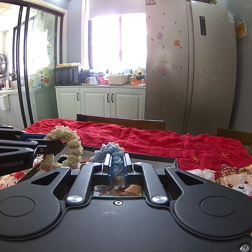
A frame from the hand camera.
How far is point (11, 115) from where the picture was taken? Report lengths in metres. That's 2.17 meters.
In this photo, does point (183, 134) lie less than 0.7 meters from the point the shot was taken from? No.
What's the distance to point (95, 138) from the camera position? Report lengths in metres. It's about 0.49 meters away.
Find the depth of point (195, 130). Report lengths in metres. It's 1.30 meters away.
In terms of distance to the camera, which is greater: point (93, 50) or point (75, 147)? point (93, 50)
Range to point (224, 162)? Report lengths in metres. Close to 0.35 meters.
